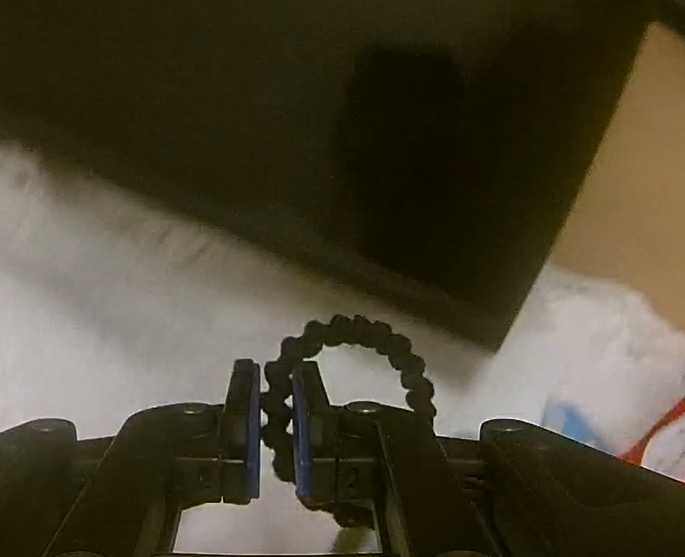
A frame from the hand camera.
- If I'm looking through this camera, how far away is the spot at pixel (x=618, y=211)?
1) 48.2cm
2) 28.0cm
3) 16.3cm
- 1
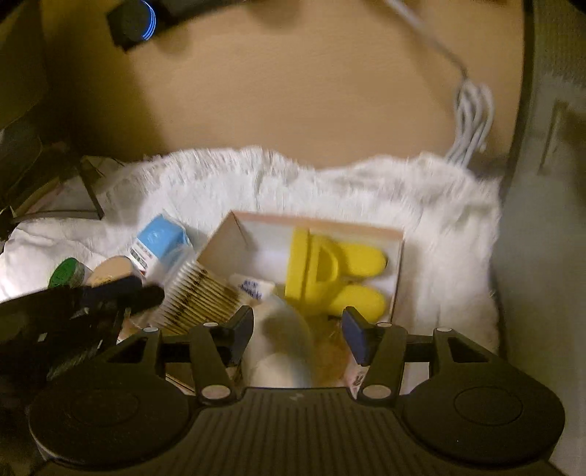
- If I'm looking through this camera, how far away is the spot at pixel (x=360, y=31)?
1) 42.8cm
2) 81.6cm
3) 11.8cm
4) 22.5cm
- 4
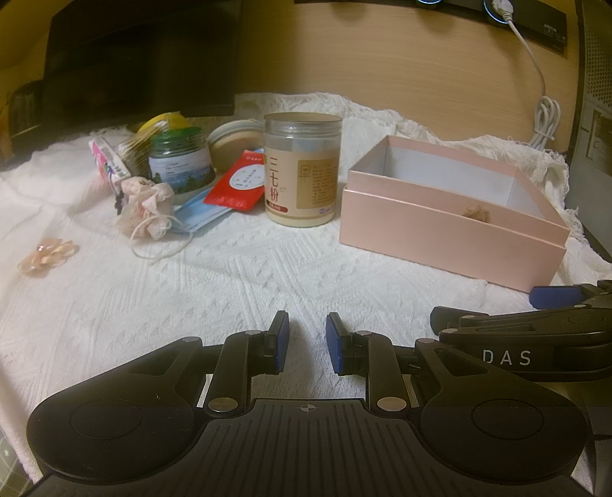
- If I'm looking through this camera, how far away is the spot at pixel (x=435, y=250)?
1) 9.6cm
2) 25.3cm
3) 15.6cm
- 2
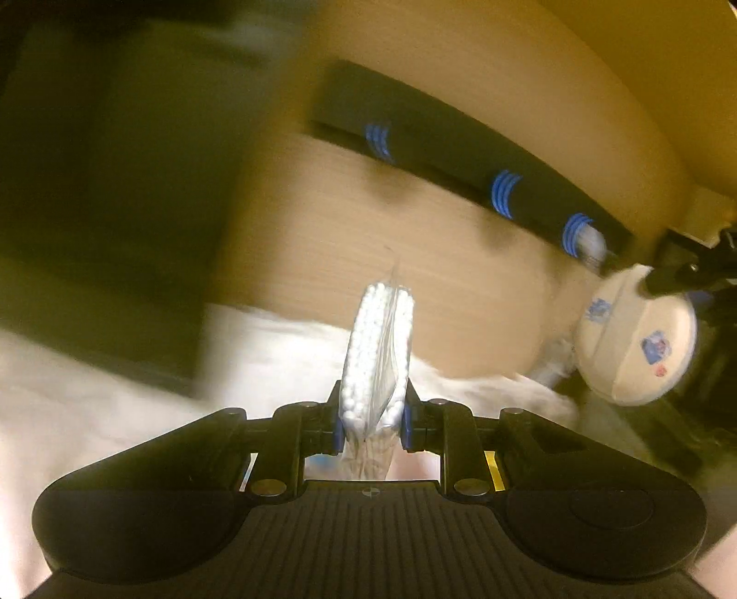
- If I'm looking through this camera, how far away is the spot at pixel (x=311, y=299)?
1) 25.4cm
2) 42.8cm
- 2
